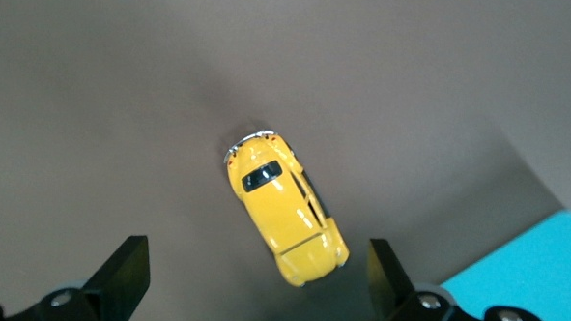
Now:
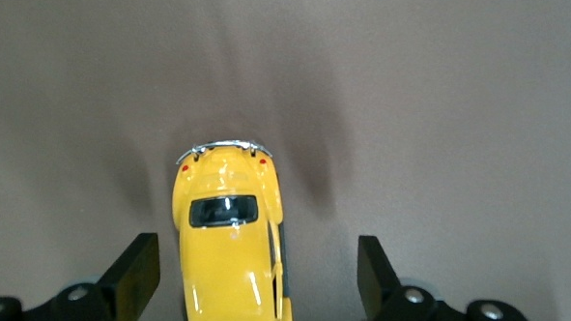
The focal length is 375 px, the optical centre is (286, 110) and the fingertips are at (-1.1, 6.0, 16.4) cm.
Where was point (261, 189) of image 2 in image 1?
[279, 155]
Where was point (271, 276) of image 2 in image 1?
[306, 201]
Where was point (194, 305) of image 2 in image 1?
[268, 236]
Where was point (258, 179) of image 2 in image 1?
[275, 150]
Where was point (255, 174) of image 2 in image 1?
[272, 148]
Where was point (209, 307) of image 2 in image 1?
[277, 233]
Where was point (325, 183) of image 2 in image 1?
[321, 137]
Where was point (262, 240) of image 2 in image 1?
[291, 184]
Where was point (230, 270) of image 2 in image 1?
[279, 207]
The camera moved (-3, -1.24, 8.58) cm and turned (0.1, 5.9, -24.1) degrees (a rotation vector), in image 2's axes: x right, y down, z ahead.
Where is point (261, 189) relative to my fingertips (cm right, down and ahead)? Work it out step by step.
In image 1: (279, 155)
Lens distortion: small
Corrected for the turn = (279, 155) rotated by (-0.1, -5.9, 24.1) degrees = (223, 141)
Disparity in y = 141 - 189 = -48 px
Pixels from centre = 141 - 110 = 31 px
Depth = (focal length · move down - pixels from centre · move ahead) / disparity = (375 · (-1.24) - 31 · 8.58) / (-48) = (-465 - 265.98) / (-48) = -730.98 / (-48) = 15.2 cm
Right of the camera = (x - centre x) · depth / focal length = (261 - 286) · 15.2 / 375 = -1.0 cm
Down from the camera = (y - centre y) · depth / focal length = (189 - 110) · 15.2 / 375 = 3.2 cm
Offset = (right, down, depth) - fingertips = (-1.0, 3.2, 15.2) - (-1.1, 6.0, 16.4) = (0.1, -2.8, -1.2) cm
If I closed now, would that point be between the fingertips? no
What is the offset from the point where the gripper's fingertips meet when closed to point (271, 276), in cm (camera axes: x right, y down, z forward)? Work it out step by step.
In image 1: (306, 201)
Lens distortion: small
Corrected for the turn = (306, 201) rotated by (-0.1, -5.9, 24.1) degrees = (229, 194)
Disparity in y = 194 - 276 = -82 px
Pixels from centre = 194 - 110 = 84 px
Depth = (focal length · move down - pixels from centre · move ahead) / disparity = (375 · (-1.24) - 84 · 8.58) / (-82) = (-465 - 720.72) / (-82) = -1185.72 / (-82) = 14.5 cm
Right of the camera = (x - centre x) · depth / focal length = (271 - 286) · 14.5 / 375 = -0.6 cm
Down from the camera = (y - centre y) · depth / focal length = (276 - 110) · 14.5 / 375 = 6.4 cm
Offset = (right, down, depth) - fingertips = (-0.6, 6.4, 14.5) - (-1.1, 6.0, 16.4) = (0.5, 0.4, -1.9) cm
If I closed now, would that point be between the fingertips? yes
